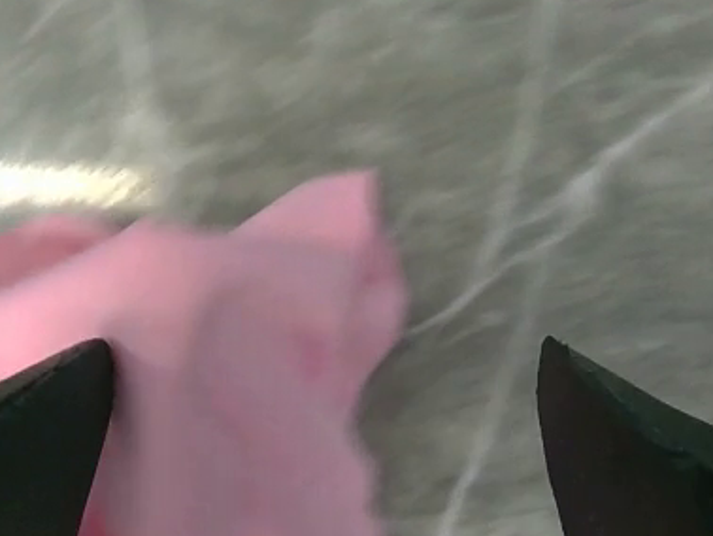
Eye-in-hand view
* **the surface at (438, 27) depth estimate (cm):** 25.6
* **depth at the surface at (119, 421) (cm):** 14.9
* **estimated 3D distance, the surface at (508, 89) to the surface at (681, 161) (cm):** 7.0
